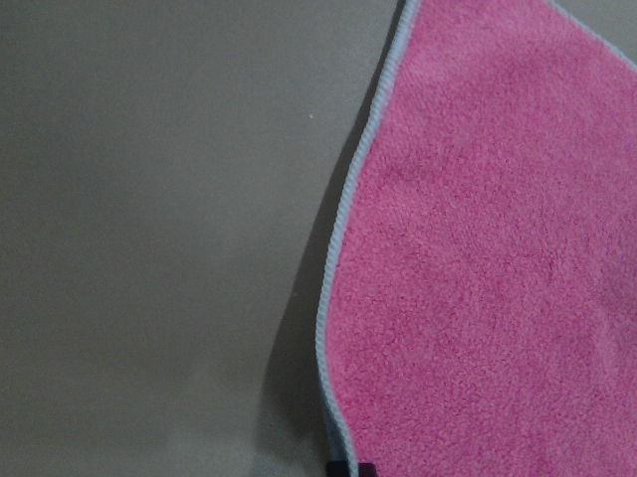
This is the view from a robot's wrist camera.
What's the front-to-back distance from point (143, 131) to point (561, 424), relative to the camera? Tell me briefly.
Close to 5.6 cm.
